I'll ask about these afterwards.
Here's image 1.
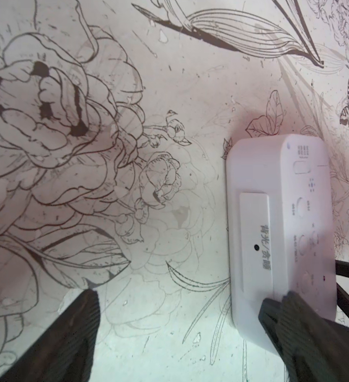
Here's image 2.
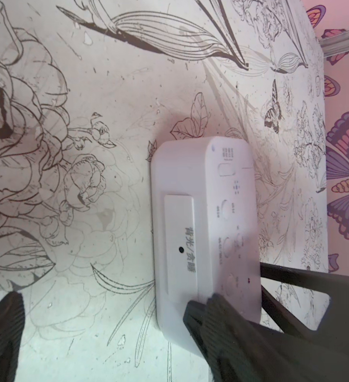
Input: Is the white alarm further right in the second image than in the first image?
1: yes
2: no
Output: 2: no
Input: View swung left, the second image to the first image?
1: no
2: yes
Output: 2: yes
